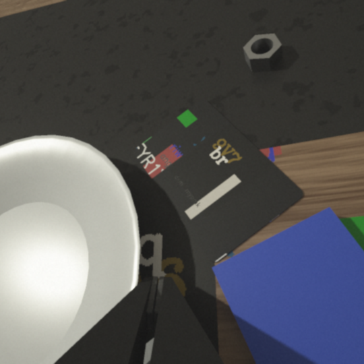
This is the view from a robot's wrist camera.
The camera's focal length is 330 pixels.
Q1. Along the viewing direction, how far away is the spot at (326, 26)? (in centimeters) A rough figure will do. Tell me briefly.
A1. The spot at (326, 26) is at a depth of 20 centimeters.

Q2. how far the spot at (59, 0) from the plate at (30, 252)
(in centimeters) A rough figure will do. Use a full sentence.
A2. The 3D distance between the spot at (59, 0) and the plate at (30, 252) comes to 206 centimeters.

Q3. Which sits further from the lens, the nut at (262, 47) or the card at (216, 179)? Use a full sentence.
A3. As for the card at (216, 179) and the nut at (262, 47), the farther away is the nut.

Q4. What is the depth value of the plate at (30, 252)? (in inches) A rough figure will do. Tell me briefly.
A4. The plate at (30, 252) is at a depth of 7 inches.

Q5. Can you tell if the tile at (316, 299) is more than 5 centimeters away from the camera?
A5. Yes

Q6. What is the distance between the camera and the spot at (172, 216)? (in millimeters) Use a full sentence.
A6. Relative to the camera, the spot at (172, 216) sits at a depth of 170 millimeters.

